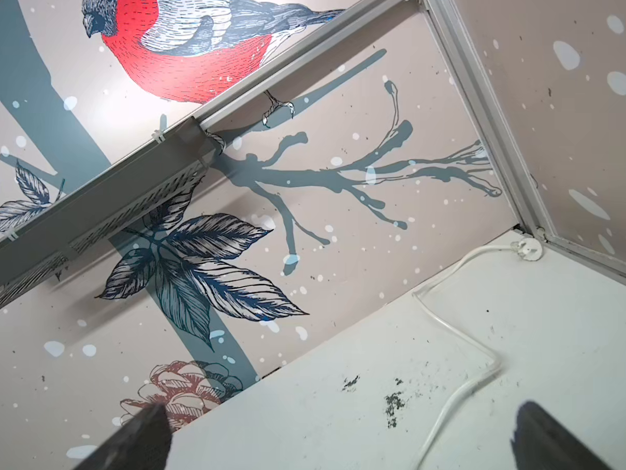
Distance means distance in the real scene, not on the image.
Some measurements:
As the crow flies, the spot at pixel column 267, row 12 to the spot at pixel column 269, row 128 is 7in.
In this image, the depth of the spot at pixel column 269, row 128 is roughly 23in.
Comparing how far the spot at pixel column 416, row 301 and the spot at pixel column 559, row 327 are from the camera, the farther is the spot at pixel column 416, row 301.
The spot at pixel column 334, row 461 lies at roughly 16in from the camera.
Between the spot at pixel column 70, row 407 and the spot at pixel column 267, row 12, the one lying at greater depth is the spot at pixel column 70, row 407.
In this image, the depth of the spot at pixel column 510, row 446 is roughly 11in.
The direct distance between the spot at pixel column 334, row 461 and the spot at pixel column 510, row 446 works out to 7in.
